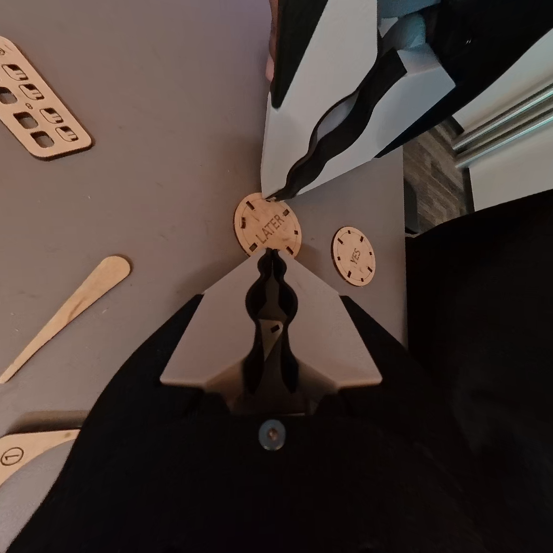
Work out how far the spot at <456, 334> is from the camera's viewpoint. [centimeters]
18.0 cm
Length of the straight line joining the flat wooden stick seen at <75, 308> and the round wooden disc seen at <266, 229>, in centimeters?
10.9 cm
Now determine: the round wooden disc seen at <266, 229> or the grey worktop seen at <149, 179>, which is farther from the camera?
The round wooden disc
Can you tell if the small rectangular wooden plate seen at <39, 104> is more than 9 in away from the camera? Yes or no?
No
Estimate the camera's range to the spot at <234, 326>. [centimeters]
8.2 cm
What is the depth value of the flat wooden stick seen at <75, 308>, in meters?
0.098 m
